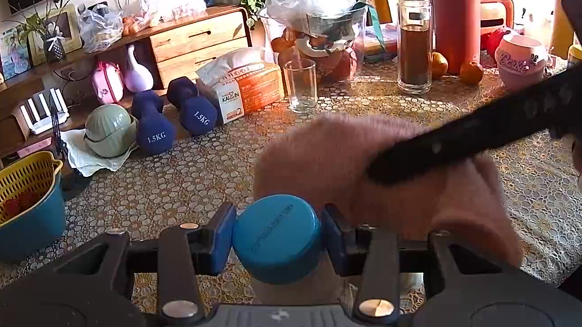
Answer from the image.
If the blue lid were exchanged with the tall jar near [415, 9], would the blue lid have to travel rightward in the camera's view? Yes
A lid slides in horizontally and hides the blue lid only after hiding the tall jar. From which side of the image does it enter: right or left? Right
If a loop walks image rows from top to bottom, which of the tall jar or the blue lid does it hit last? The blue lid
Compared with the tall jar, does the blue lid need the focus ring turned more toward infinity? No
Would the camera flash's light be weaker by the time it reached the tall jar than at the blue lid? Yes
